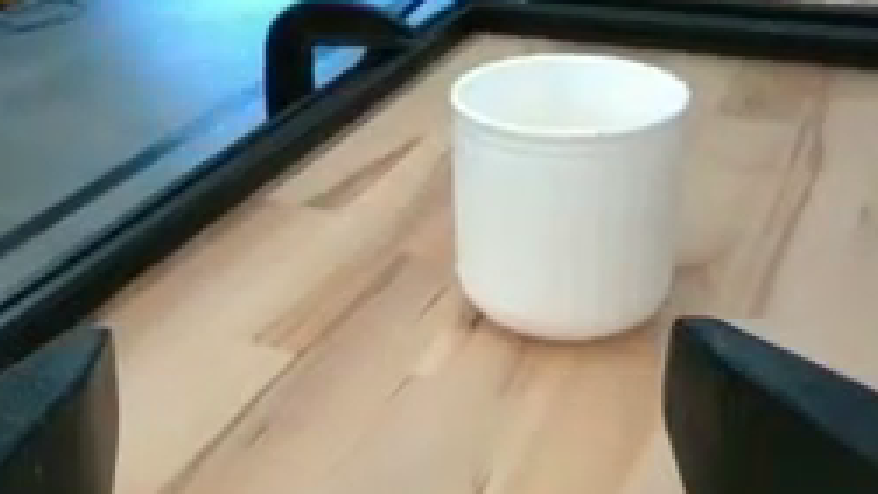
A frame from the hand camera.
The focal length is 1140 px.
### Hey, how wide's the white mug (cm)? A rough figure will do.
8 cm

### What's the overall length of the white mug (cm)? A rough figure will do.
12 cm

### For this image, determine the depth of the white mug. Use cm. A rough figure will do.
40 cm

